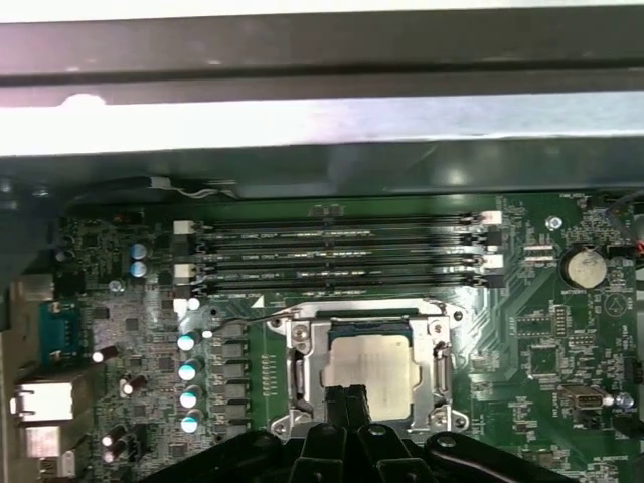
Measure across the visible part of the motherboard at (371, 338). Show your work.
Real span ≈ 30.9 cm
Edge pixels: (40, 338), (636, 338)
Span in pixels = 636 − 40 = 596 px
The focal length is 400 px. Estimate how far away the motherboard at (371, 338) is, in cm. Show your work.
Distance from the camera = focal length × real span / span in pixels = 400 × 30.9 / 596 = 20.7 cm
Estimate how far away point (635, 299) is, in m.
0.21
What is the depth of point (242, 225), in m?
0.21
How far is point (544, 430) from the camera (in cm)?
21.0
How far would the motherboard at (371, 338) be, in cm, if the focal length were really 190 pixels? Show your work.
Distance from the camera = focal length × real span / span in pixels = 190 × 30.9 / 596 = 9.9 cm
